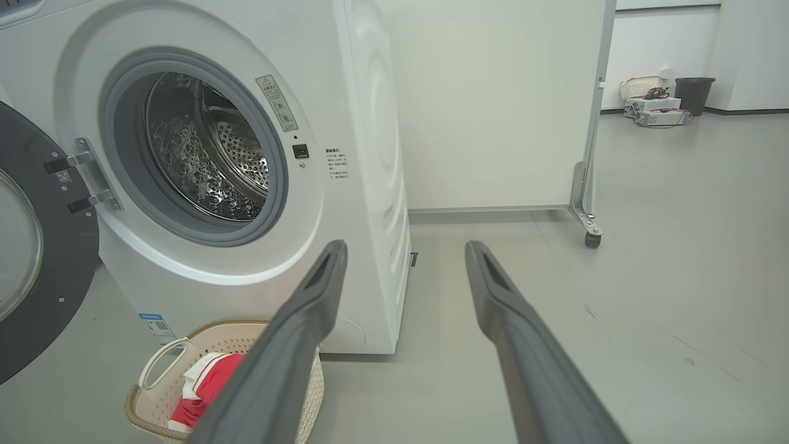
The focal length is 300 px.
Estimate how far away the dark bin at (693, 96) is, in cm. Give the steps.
Real size ≈ 28.4 cm
Endpoints: (674, 95), (707, 97)
Size in pixels = √((707 − 674)² + (97 − 95)²) = 33 px
Depth = focal length × real size ÷ size in pixels = 300 × 28.4 ÷ 33 = 258.2 cm
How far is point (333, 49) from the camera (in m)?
0.397
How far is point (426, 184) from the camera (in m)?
1.149
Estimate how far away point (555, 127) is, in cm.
98.9
